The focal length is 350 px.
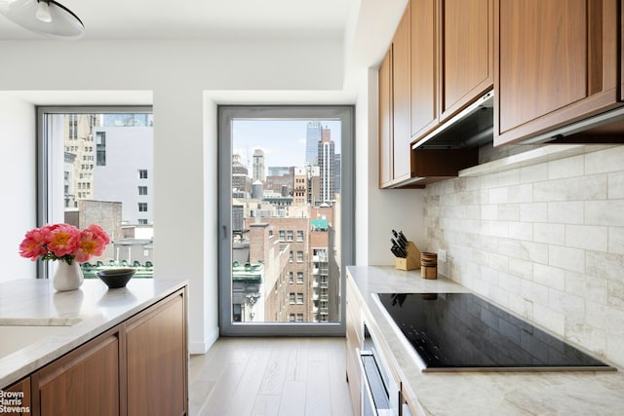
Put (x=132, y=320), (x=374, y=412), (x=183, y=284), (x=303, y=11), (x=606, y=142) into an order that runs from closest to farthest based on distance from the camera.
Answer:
1. (x=606, y=142)
2. (x=374, y=412)
3. (x=132, y=320)
4. (x=183, y=284)
5. (x=303, y=11)

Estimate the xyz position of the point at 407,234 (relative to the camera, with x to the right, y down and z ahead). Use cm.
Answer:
(72, 20, 265)

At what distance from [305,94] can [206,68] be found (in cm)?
92

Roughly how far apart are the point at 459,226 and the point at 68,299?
6.81 feet

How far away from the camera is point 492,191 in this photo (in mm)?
1690

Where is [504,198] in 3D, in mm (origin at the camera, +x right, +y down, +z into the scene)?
(878, -44, 1590)

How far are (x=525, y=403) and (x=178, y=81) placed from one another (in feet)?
10.9

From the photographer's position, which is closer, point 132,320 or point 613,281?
point 613,281

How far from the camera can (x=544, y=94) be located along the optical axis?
77 cm

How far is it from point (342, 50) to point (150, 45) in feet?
5.69

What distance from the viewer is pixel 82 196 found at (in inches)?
146

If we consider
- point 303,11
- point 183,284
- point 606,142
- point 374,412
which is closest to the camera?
point 606,142

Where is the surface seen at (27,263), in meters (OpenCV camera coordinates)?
(-2.88, 0.56, 3.53)

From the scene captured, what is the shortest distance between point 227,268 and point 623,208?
10.5ft

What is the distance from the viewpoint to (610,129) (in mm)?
808

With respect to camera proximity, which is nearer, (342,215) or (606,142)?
(606,142)

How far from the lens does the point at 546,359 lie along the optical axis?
0.98 m

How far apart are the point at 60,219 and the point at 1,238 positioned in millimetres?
535

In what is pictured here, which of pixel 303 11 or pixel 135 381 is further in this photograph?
pixel 303 11

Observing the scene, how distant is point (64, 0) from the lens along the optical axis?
2.64 meters

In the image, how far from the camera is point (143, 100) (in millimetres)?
3430

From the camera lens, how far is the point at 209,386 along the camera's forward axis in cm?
258

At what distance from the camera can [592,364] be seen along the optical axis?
3.13 feet
